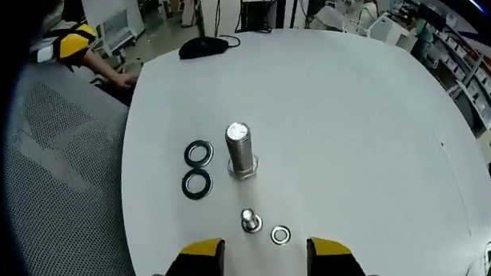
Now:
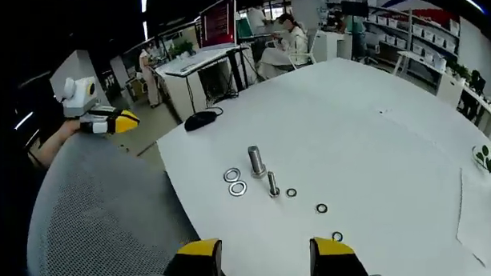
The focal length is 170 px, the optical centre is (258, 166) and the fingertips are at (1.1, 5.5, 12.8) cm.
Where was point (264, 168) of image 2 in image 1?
[255, 165]
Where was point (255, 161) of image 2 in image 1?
[239, 155]
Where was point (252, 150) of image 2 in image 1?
[237, 141]
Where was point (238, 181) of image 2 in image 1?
[204, 168]
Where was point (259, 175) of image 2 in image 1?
[239, 175]
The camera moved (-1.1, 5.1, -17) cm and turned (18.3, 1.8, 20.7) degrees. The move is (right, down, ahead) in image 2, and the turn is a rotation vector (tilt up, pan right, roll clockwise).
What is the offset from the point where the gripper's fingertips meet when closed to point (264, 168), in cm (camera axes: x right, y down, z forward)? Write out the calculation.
Same point in image 1: (255, 165)
Lens distortion: small
With the camera's turn undone = (255, 165) rotated by (-18.3, -1.8, -20.7) degrees = (259, 222)
Shift in y = 222 − 168 = 54 px
Pixels from centre = 222 − 166 = 56 px
Depth = (focal length × move down − pixels from centre × move ahead) / shift = (170 × 5.1 − 56 × (-17)) / 54 = (867 − (-952)) / 54 = 1819 / 54 = 33.7 cm
Right of the camera = (x − centre x) × depth / focal length = (264 − 258) × 33.7 / 170 = 1.2 cm
Down from the camera = (y − centre y) × depth / focal length = (168 − 166) × 33.7 / 170 = 0.4 cm
Offset = (right, down, depth) − fingertips = (1.2, 0.4, 33.7) − (1.1, 5.5, 12.8) = (0.1, -5.1, 20.9) cm
Is that point where the fingertips would close? no
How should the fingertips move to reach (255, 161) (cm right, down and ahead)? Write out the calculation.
Same point in image 1: (239, 155)
Lens distortion: small
With the camera's turn undone = (239, 155) rotated by (-18.3, -1.8, -20.7) degrees = (240, 218)
Shift in y = 218 − 161 = 57 px
Pixels from centre = 218 − 166 = 52 px
Depth = (focal length × move down − pixels from centre × move ahead) / shift = (170 × 5.1 − 52 × (-17)) / 57 = (867 − (-884)) / 57 = 1751 / 57 = 30.7 cm
Right of the camera = (x − centre x) × depth / focal length = (255 − 258) × 30.7 / 170 = -0.5 cm
Down from the camera = (y − centre y) × depth / focal length = (161 − 166) × 30.7 / 170 = -0.9 cm
Offset = (right, down, depth) − fingertips = (-0.5, -0.9, 30.7) − (1.1, 5.5, 12.8) = (-1.6, -6.4, 17.9) cm
Is that point where the fingertips would close? no
